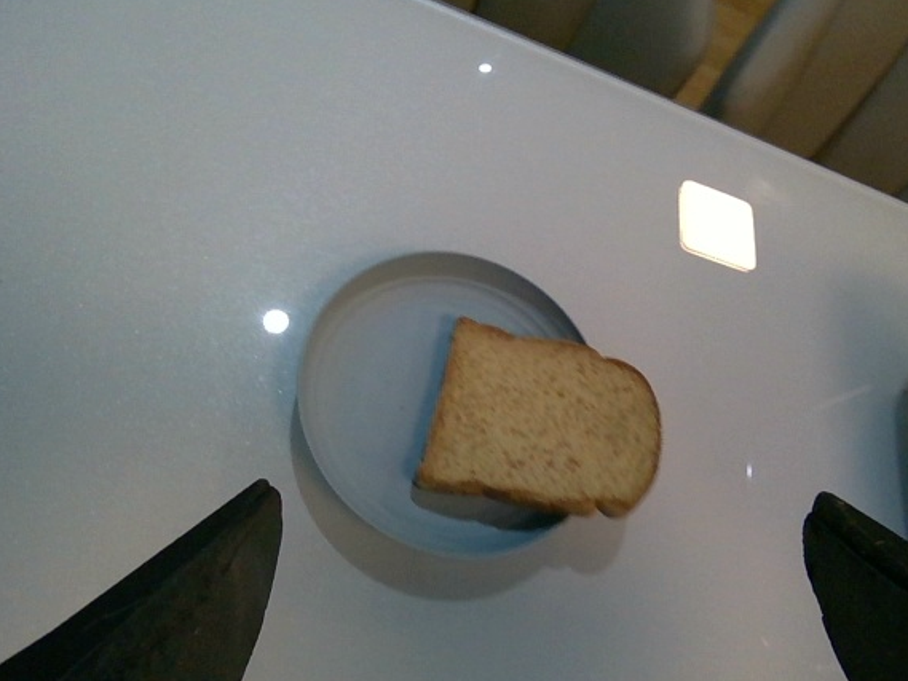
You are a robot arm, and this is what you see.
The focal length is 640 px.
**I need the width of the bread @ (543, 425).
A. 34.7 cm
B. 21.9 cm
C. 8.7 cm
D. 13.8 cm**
D

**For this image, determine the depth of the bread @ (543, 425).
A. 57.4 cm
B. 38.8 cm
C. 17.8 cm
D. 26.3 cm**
B

